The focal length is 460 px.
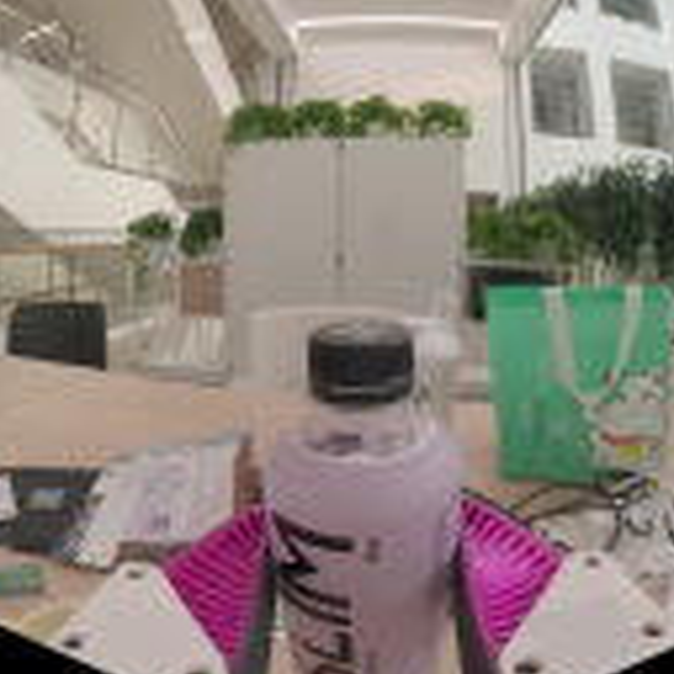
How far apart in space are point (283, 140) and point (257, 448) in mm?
2647

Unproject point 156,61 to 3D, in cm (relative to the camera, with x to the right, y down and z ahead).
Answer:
(-239.5, -350.9, 487.3)

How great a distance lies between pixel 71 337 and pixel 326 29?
8.164 meters

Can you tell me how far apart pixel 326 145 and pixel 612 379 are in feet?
8.763

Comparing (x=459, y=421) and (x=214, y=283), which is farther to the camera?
(x=214, y=283)

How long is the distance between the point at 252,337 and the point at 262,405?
0.729ft

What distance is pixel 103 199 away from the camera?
4420 millimetres

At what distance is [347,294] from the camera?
2.955 metres

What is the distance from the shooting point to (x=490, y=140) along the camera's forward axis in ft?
24.016

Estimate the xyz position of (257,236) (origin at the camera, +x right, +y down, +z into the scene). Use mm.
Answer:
(-529, -658, 2977)

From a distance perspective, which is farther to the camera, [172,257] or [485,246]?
[172,257]

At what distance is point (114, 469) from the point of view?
552 millimetres

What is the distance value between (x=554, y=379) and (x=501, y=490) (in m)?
0.157

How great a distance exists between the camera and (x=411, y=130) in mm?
2858

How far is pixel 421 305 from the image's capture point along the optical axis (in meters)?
2.885

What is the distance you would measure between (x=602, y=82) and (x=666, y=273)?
4404 mm

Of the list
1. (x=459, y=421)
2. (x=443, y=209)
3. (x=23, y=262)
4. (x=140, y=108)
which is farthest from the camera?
(x=140, y=108)

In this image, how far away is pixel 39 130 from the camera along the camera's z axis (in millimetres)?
3229

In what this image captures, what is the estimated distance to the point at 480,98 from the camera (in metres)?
7.232

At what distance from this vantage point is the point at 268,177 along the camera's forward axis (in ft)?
9.490

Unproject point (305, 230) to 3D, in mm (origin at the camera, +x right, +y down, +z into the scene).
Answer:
(-209, -679, 2925)

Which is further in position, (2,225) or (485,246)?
(2,225)

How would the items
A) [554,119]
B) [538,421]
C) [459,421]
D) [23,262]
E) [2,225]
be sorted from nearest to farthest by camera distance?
1. [538,421]
2. [459,421]
3. [2,225]
4. [23,262]
5. [554,119]
